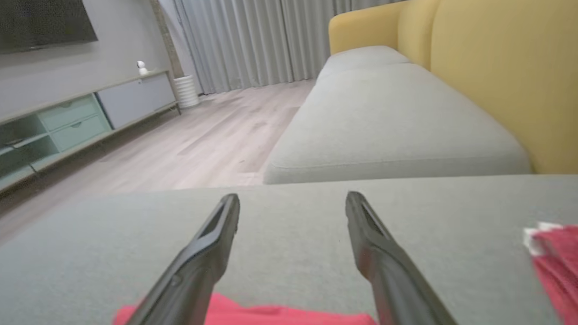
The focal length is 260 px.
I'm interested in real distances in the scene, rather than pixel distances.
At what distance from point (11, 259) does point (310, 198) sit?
478 millimetres

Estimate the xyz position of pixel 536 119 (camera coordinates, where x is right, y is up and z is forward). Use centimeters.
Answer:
(48.2, 8.4, 50.4)

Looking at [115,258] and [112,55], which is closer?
[115,258]

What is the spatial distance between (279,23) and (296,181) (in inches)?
134.54

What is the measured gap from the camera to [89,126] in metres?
2.029

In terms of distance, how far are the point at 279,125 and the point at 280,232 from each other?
173.4cm

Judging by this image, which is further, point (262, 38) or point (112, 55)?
point (262, 38)

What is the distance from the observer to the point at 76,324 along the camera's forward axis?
247 mm

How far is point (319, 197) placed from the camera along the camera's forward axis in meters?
0.383

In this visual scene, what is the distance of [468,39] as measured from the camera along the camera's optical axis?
0.847 m

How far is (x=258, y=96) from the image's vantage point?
10.538ft

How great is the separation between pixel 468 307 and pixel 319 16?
12.058 feet

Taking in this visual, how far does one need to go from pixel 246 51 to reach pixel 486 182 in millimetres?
3816

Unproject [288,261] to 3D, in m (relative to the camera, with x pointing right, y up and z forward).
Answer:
(0.000, -0.104, 0.268)

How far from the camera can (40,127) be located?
1719 mm

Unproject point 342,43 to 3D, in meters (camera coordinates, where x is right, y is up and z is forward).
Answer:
(0.516, 1.140, 2.597)

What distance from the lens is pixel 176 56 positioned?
331.0 cm

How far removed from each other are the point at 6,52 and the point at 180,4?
2.397 m

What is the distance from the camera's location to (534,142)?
1.666 feet

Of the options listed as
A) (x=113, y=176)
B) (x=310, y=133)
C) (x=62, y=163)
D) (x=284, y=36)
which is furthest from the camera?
(x=284, y=36)

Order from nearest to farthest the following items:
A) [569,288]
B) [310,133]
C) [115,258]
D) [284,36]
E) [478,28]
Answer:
[569,288] → [115,258] → [310,133] → [478,28] → [284,36]

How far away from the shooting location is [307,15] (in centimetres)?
335.9

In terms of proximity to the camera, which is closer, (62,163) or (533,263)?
(533,263)
